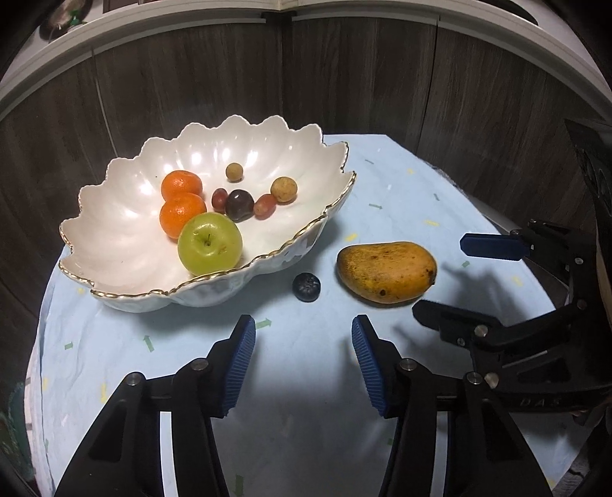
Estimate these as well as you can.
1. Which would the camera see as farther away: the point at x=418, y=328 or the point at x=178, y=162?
point at x=178, y=162
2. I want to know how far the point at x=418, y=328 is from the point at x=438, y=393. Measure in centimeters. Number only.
9.6
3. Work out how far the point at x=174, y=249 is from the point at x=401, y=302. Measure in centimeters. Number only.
19.8
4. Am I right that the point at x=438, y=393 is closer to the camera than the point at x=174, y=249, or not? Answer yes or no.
Yes
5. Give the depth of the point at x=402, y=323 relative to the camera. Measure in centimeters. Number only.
15.5
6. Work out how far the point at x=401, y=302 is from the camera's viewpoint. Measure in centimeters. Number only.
16.6
